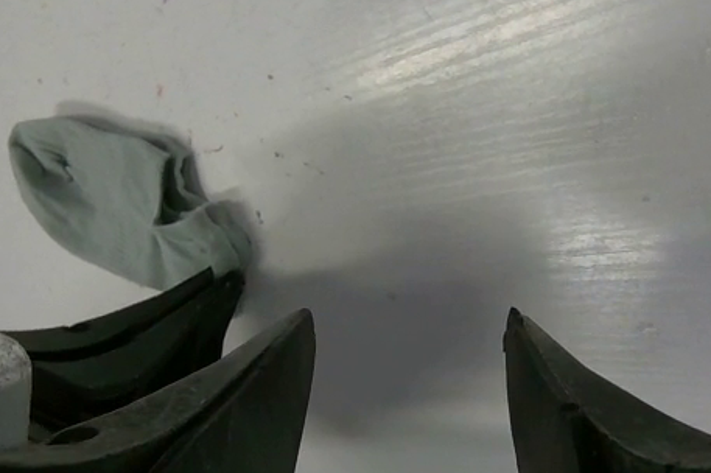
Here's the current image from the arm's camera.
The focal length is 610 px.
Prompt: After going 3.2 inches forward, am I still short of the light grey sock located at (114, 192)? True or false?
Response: True

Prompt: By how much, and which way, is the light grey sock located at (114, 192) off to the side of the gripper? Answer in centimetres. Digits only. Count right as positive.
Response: -16.8

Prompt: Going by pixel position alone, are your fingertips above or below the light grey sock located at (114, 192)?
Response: Below

